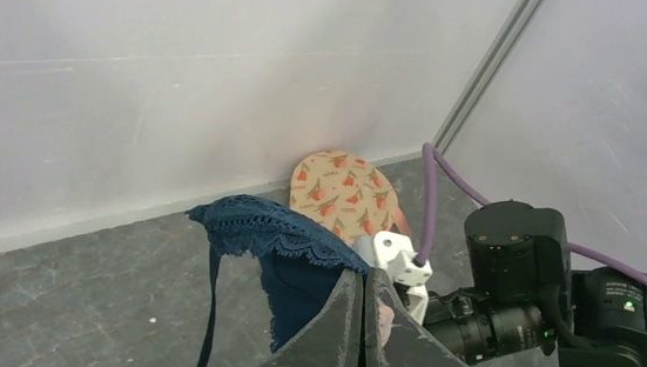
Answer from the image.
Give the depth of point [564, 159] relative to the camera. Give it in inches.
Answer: Approx. 34.1 in.
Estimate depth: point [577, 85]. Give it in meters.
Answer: Approx. 0.831 m.
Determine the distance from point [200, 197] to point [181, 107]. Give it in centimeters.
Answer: Approx. 17.1 cm.
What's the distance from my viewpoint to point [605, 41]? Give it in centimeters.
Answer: Approx. 78.3 cm.
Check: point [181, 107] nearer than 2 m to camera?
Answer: Yes.
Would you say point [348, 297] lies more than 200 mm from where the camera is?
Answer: No.
